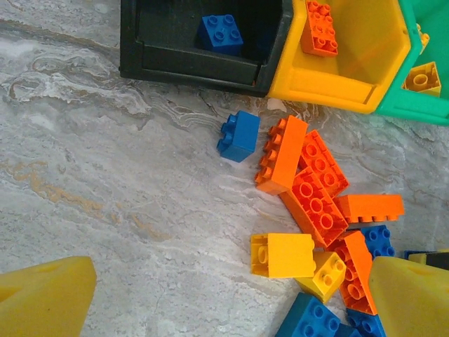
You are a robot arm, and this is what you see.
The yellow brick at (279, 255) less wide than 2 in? yes
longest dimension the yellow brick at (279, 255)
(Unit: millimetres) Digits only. 48
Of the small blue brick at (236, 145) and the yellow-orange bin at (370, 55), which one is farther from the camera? yellow-orange bin
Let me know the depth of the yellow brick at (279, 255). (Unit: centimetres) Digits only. 20.1
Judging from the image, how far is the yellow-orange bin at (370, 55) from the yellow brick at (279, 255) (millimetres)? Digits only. 218
